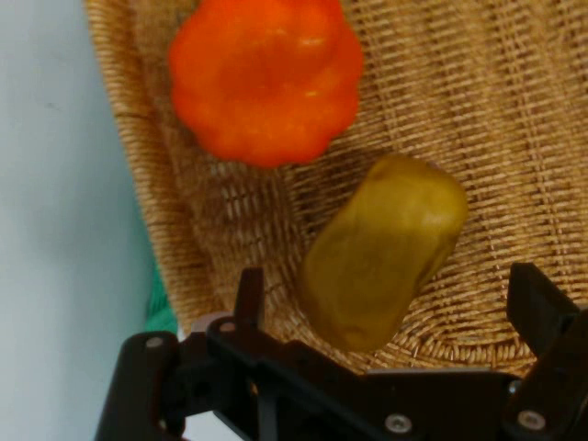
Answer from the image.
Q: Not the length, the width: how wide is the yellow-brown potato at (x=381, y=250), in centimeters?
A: 4.7
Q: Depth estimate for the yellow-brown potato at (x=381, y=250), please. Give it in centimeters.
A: 23.4
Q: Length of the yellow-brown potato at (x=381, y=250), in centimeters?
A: 9.0
